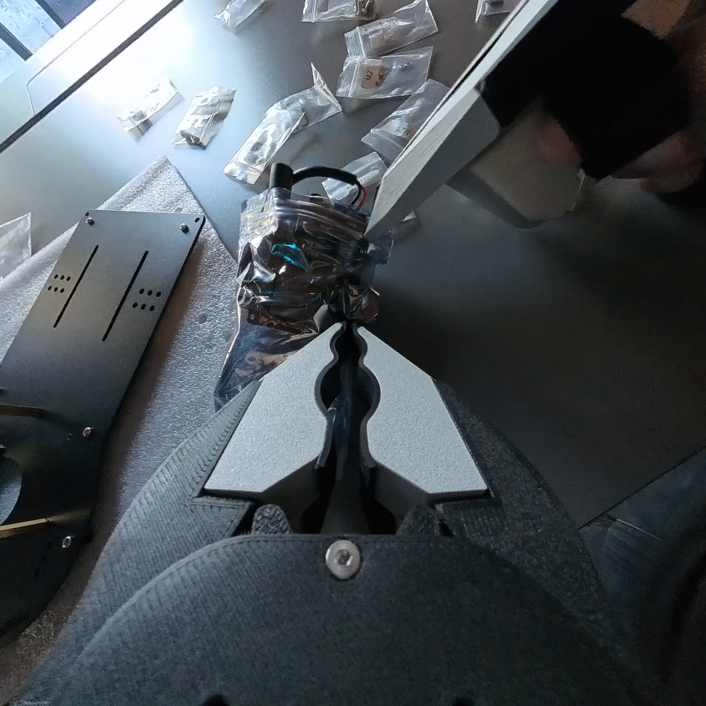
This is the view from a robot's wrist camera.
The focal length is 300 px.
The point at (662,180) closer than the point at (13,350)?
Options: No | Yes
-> Yes
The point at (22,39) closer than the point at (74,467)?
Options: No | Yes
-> No
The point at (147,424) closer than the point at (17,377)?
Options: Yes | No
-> Yes
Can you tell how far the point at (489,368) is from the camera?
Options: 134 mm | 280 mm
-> 134 mm
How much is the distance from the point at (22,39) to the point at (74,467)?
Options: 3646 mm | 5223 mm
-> 3646 mm
